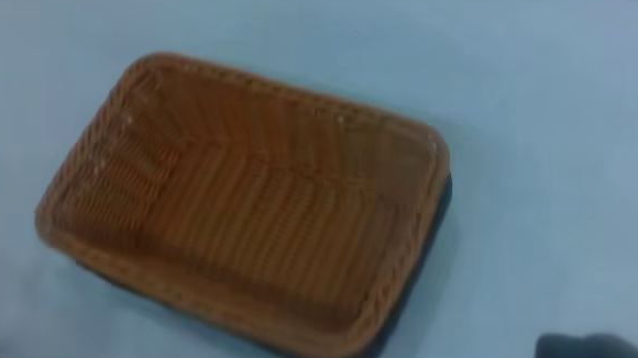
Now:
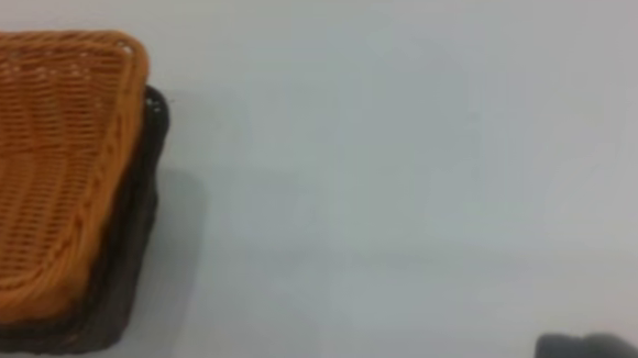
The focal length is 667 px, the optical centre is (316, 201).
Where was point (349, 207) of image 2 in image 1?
[578, 318]
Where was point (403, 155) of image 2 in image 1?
out of view
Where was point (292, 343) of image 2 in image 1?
out of view
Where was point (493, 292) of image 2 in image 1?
out of view
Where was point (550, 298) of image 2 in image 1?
out of view
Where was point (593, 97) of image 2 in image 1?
out of view
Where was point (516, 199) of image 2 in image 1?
out of view
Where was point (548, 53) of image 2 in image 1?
out of view
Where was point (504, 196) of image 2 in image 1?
out of view
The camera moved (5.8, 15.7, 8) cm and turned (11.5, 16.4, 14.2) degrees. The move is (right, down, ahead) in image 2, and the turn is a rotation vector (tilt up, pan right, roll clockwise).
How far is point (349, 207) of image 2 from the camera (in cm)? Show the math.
In image 1: (578, 318)
Lens distortion: small
Without the rotation = (578, 318) rotated by (-11.5, -16.4, -14.2) degrees = (419, 404)
Disparity in y = 404 - 207 = 197 px
Pixels from centre = 404 - 201 = 203 px
Depth = (focal length * move down - pixels from centre * move ahead) / disparity = (667 * 15.7 - 203 * 8) / 197 = (10471.9 - 1624) / 197 = 8847.9 / 197 = 44.9 cm
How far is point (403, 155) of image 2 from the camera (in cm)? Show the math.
In image 1: out of view, so can't triangulate
Depth by eye ≈ 47.0 cm
